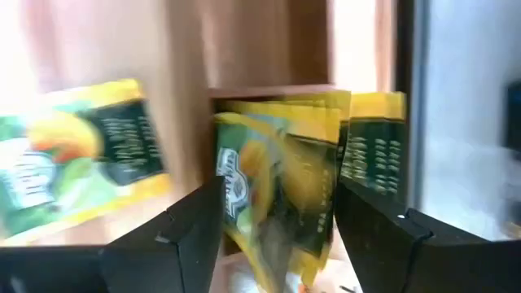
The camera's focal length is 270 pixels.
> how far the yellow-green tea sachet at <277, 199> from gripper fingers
5 mm
